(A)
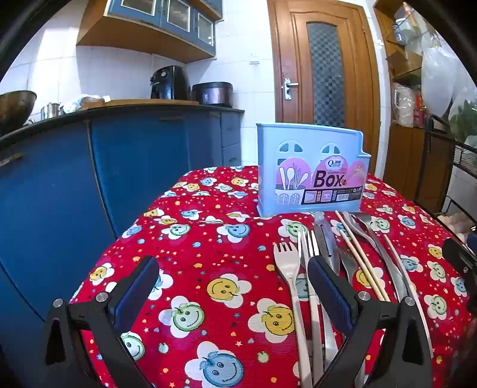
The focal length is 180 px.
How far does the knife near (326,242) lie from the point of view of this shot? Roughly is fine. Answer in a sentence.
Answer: From where the picture was taken, the knife near (326,242) is about 19 centimetres away.
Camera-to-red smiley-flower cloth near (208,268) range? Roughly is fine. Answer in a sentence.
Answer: The z-distance from the camera to the red smiley-flower cloth near (208,268) is 18 centimetres.
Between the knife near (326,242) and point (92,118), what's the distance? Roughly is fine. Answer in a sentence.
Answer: In the real scene, the knife near (326,242) and point (92,118) are separated by 59 centimetres, point to point.
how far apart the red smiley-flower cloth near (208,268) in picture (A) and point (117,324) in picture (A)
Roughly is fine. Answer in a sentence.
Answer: Going straight from the red smiley-flower cloth near (208,268) in picture (A) to point (117,324) in picture (A) covers 13 centimetres.
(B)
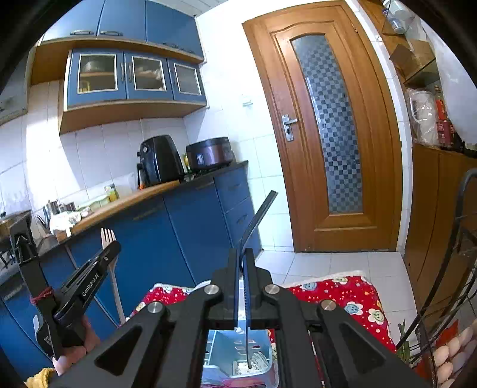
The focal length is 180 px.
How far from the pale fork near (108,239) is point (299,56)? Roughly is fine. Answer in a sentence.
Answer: Measured point to point, point (299,56) and the pale fork near (108,239) are 138 centimetres apart.
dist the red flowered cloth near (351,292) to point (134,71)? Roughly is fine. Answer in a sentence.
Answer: Measured point to point, the red flowered cloth near (351,292) and point (134,71) are 139 centimetres apart.
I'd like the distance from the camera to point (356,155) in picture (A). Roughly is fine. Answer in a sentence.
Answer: In camera coordinates, point (356,155) in picture (A) has a depth of 23 centimetres.
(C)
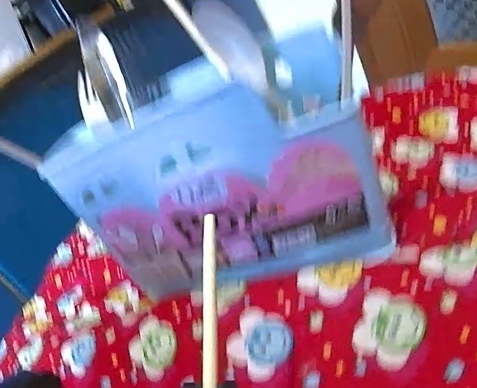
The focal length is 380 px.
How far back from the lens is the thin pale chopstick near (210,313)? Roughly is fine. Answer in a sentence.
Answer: From the viewpoint of this photo, the thin pale chopstick near (210,313) is 13 centimetres away.
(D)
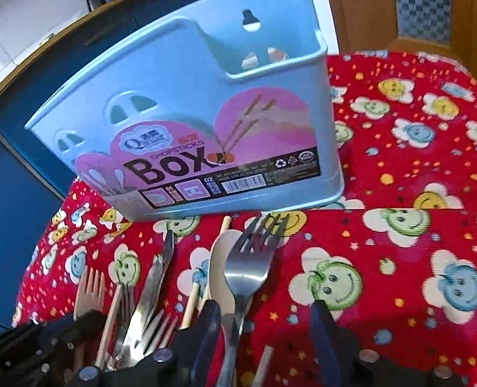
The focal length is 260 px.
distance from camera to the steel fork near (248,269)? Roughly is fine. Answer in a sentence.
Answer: Along the camera's viewing axis, the steel fork near (248,269) is 13 centimetres out.
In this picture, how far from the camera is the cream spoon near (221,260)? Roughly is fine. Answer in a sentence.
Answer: The cream spoon near (221,260) has a depth from the camera of 15 centimetres.
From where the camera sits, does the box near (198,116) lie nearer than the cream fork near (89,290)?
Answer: yes
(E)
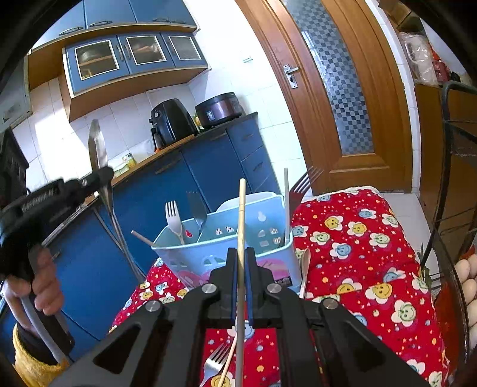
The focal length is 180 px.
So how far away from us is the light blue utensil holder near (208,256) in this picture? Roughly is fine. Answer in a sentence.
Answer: The estimated depth of the light blue utensil holder near (208,256) from the camera is 21 centimetres.
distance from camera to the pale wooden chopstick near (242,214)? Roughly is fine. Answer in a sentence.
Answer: Measured from the camera, the pale wooden chopstick near (242,214) is 14 centimetres away.
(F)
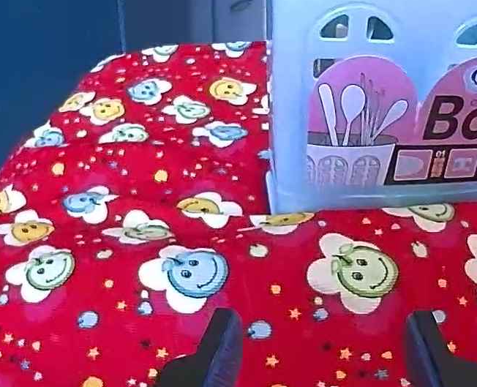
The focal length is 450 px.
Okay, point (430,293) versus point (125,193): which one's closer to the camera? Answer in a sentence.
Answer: Looking at point (430,293) and point (125,193), the camera sits closer to point (430,293).
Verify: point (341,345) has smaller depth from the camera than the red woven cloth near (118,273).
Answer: yes
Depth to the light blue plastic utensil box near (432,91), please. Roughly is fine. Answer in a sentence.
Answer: The estimated depth of the light blue plastic utensil box near (432,91) from the camera is 19 centimetres.
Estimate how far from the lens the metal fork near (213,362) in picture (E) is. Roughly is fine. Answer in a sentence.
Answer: From the look of it, the metal fork near (213,362) in picture (E) is 18 centimetres from the camera.
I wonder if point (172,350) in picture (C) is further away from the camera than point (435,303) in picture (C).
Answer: yes
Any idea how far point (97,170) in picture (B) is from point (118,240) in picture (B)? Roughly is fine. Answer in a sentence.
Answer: The distance separating point (97,170) in picture (B) and point (118,240) in picture (B) is roughly 63 centimetres.
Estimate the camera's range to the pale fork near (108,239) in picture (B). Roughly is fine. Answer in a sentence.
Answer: The pale fork near (108,239) in picture (B) appears at a camera distance of 22 centimetres.
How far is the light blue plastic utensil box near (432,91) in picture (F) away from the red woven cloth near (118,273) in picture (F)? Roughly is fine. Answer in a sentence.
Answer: The light blue plastic utensil box near (432,91) in picture (F) and the red woven cloth near (118,273) in picture (F) are 16 centimetres apart.
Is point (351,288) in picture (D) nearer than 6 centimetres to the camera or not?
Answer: no
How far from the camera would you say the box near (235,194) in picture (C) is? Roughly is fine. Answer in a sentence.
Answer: The image puts the box near (235,194) in picture (C) at a depth of 21 centimetres.
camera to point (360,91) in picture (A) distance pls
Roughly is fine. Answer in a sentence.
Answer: Seen from the camera, point (360,91) in picture (A) lies at a depth of 97 centimetres.
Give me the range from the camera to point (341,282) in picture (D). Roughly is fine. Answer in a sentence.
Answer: From where the picture was taken, point (341,282) in picture (D) is about 12 centimetres away.
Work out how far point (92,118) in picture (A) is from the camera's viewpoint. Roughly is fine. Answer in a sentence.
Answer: Along the camera's viewing axis, point (92,118) in picture (A) is 35 centimetres out.
